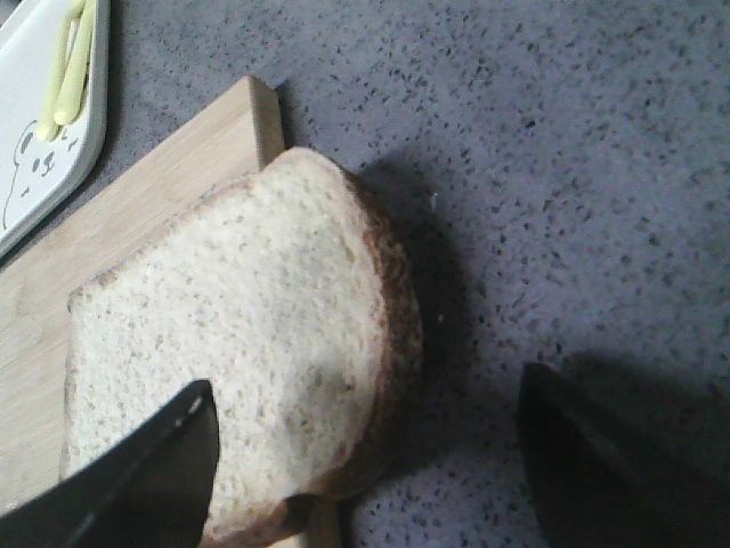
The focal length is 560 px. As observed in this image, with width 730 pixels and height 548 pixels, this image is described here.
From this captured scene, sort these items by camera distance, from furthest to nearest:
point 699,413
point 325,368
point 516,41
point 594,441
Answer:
point 516,41
point 325,368
point 699,413
point 594,441

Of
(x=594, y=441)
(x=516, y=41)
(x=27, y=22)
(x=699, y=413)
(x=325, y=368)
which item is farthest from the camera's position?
(x=27, y=22)

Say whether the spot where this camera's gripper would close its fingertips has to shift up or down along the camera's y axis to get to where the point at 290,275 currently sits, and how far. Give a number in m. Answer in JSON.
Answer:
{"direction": "up", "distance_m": 0.028}

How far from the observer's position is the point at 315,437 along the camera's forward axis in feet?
0.431

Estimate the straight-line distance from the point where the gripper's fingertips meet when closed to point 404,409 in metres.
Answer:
0.016

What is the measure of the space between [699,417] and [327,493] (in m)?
0.080

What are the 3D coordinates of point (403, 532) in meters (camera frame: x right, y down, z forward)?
(0.011, 0.070, 0.145)

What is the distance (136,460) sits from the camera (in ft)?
0.270

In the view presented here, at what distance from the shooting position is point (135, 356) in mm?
184

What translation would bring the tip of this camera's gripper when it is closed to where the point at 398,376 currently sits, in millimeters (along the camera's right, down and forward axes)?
(5, -6, 12)

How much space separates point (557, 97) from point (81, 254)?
0.221 meters

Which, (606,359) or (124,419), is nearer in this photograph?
(606,359)

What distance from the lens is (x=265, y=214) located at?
0.166 meters

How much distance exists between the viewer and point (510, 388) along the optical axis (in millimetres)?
140

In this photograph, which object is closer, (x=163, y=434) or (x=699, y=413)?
(x=163, y=434)

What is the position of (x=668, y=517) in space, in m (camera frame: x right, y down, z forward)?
(0.034, 0.029, 0.063)

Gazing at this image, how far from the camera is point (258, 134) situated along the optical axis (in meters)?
0.212

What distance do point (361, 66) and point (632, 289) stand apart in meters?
0.131

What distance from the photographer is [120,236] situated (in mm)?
250

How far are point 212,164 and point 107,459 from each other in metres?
0.156

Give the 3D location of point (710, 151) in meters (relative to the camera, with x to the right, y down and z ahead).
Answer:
(0.080, -0.025, 0.129)

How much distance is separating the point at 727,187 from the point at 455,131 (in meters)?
0.076

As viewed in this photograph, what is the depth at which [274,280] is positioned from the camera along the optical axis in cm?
15.5

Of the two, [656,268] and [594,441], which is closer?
[594,441]

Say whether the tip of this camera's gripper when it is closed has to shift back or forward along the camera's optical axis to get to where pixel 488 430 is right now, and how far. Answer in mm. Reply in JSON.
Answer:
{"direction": "forward", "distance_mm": 23}

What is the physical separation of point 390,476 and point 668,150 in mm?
108

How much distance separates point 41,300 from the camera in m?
0.278
